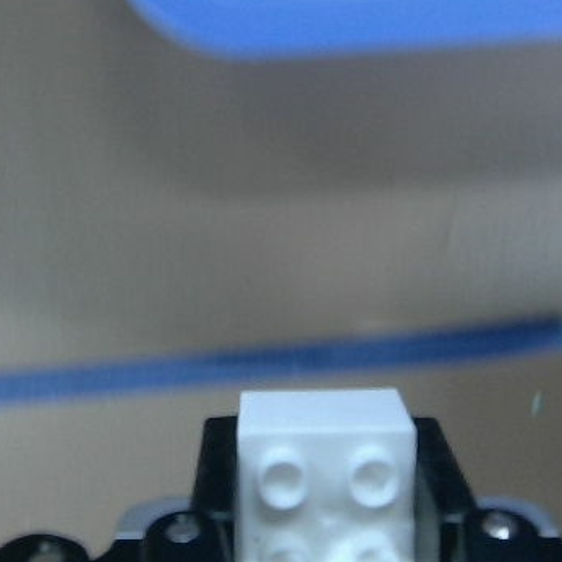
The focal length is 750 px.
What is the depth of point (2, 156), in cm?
22.0
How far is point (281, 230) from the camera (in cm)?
21.8
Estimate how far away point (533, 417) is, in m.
0.219
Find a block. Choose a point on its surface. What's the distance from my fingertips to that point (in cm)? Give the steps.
Where the fingertips would meet: at (327, 456), depth: about 16.0 cm
Block: at (327, 455), depth: about 13.0 cm
Ahead = object depth - fingertip depth = 13.0 - 16.0 = -3.0 cm
Right of the fingertips: about -0.2 cm
Down from the fingertips: about -1.1 cm
Straight-line distance = sqrt(ahead^2 + right^2 + down^2) = sqrt((-3.0)^2 + (-0.2)^2 + (-1.1)^2) = 3.2 cm
